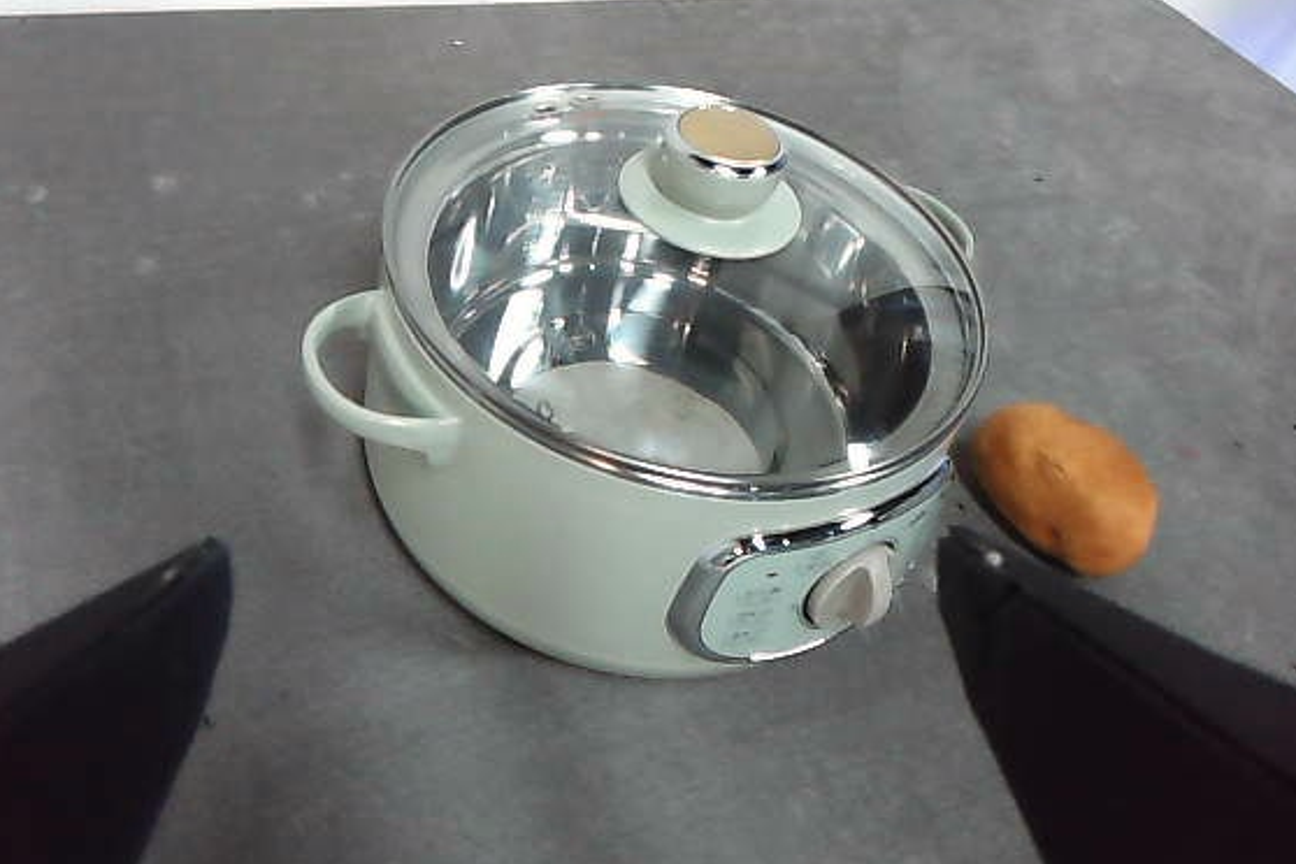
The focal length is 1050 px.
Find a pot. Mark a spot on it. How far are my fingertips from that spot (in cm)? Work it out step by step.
Where the fingertips would meet: at (585, 568), depth ≈ 13.3 cm
Pot: at (593, 519), depth ≈ 34.5 cm
Ahead = object depth - fingertip depth = 34.5 - 13.3 = 21.2 cm
Right of the fingertips ≈ 0.3 cm
Down from the fingertips ≈ 2.7 cm
Total distance = sqrt(ahead^2 + right^2 + down^2) = sqrt(21.2^2 + 0.3^2 + 2.7^2) = 21.4 cm
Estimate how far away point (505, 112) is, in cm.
46.0
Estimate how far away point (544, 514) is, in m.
0.353
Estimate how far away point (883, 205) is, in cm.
47.7
